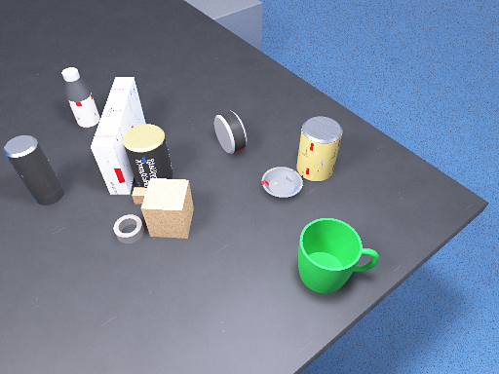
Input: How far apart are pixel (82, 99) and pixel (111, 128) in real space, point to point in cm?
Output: 17.7
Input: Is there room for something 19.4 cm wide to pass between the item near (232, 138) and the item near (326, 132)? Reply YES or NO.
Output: NO
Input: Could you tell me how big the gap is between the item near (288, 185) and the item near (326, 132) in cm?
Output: 0.9
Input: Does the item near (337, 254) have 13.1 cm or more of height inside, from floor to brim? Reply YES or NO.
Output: NO
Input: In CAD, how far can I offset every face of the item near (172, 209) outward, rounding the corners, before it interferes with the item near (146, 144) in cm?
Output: 4.1
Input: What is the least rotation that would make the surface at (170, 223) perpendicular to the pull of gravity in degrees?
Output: 90
